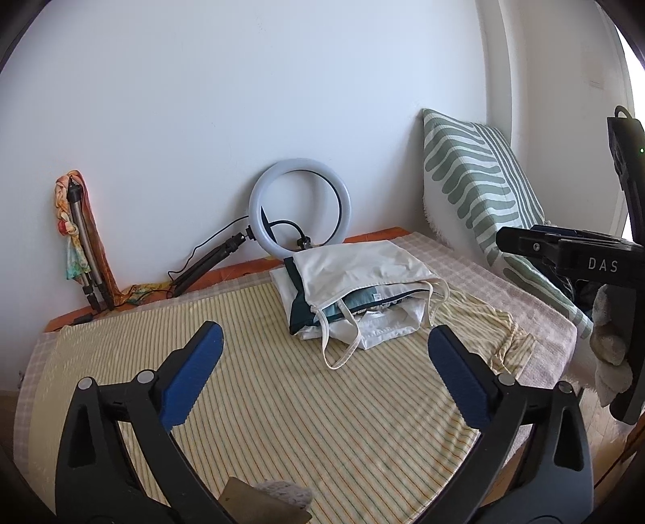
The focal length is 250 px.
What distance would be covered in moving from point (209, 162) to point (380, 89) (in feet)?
1.683

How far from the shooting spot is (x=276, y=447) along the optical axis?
8.20 inches

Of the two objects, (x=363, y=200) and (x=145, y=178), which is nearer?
(x=145, y=178)

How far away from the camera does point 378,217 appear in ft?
2.523

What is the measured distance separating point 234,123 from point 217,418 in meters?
0.547

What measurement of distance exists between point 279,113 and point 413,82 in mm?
477

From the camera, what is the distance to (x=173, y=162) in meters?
0.437

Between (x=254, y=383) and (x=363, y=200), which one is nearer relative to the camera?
(x=254, y=383)

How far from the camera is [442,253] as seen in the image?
61.2 centimetres

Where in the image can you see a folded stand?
(81, 223)

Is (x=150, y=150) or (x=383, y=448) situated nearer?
(x=383, y=448)

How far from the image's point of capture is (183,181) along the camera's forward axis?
465 mm

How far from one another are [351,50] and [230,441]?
0.845m

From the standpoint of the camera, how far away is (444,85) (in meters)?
0.683

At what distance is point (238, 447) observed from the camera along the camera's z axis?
0.204m

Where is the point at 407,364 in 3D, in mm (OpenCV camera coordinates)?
(117, 152, 308)

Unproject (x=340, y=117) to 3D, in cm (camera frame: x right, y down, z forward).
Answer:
(4.5, -36.0, 57.8)

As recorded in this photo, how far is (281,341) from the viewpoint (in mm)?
362
